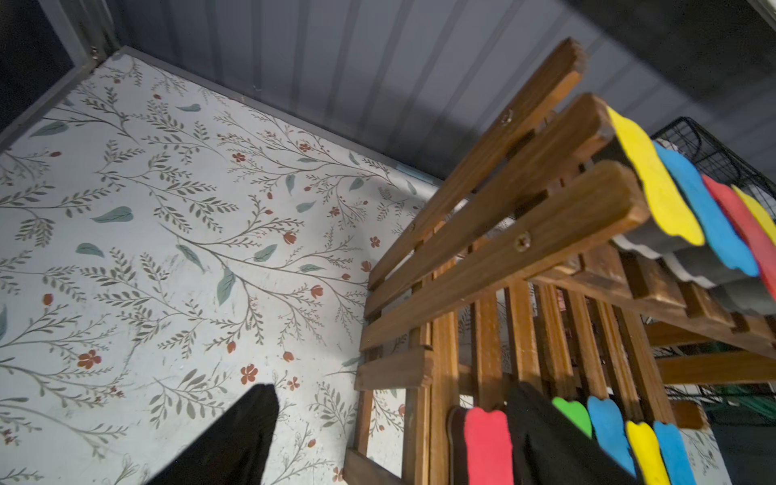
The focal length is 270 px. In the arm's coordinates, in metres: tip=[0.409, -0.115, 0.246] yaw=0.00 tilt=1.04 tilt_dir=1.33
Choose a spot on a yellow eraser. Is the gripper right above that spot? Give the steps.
Yellow eraser: pixel (672, 214)
Spot straight below the gripper: (305, 407)
Gap right in the picture ~ 0.101 m
Gap up in the picture ~ 0.059 m
Picture right, in the arm's axes = (cos(yaw), sin(yaw)) = (cos(0.00), sin(0.00)) = (1.000, 0.000)
Picture up, in the arm's axes = (-sin(yaw), cos(yaw)) = (0.000, 1.000)
Move = gap right * picture right + gap up * picture up = 0.101 * (1.000, 0.000) + 0.059 * (0.000, 1.000) = (0.101, 0.059) m
Goal = tip + move = (0.409, -0.115) + (0.101, 0.059) = (0.510, -0.056) m
Distance to move = sqrt(0.101**2 + 0.059**2) = 0.117 m
Lined up (within 0.02 m)? 0.117 >= 0.02, so no
